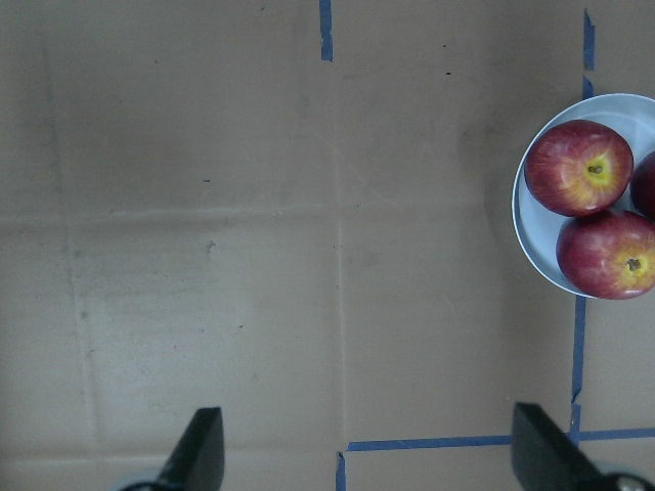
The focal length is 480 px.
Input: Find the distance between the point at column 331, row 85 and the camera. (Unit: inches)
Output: 16.6 in
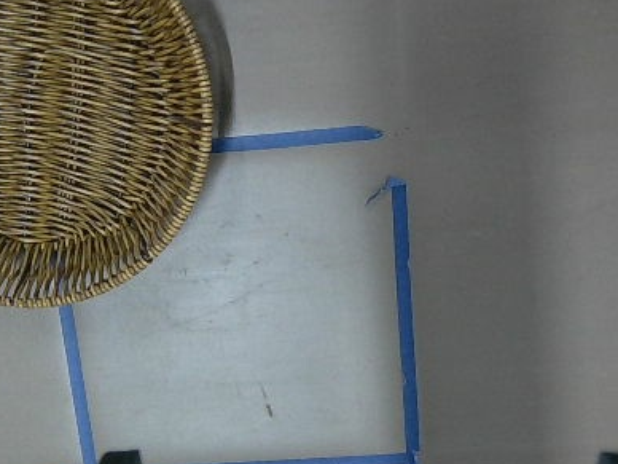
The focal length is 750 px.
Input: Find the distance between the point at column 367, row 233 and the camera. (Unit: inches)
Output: 19.7 in
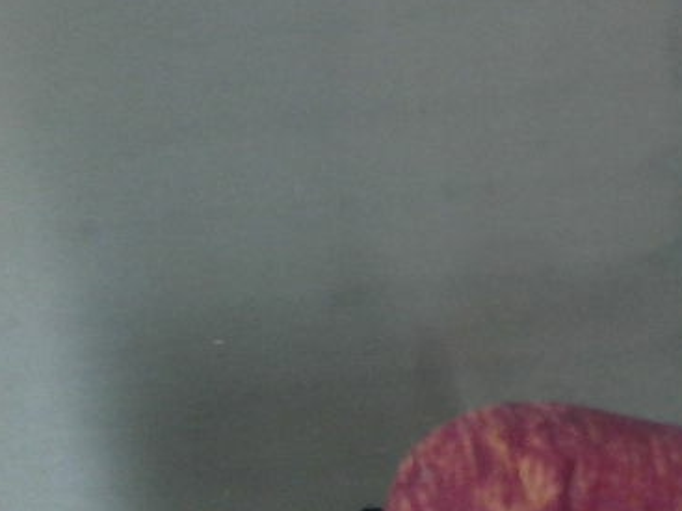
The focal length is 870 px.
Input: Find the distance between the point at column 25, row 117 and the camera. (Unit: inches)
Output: 7.6 in
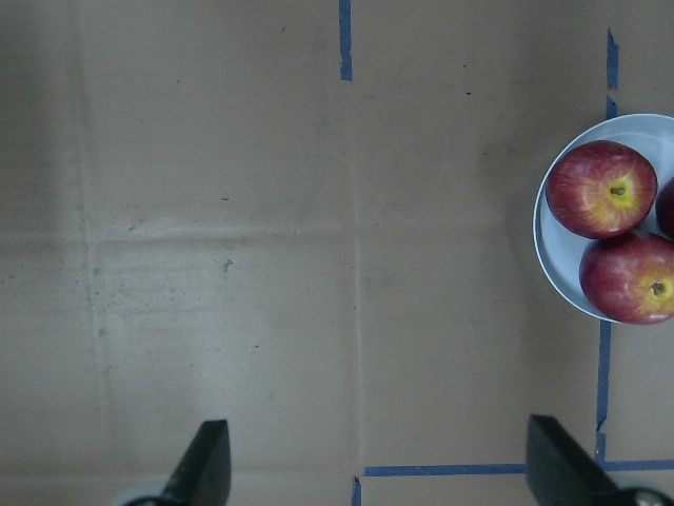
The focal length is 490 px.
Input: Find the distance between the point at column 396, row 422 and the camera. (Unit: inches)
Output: 18.5 in
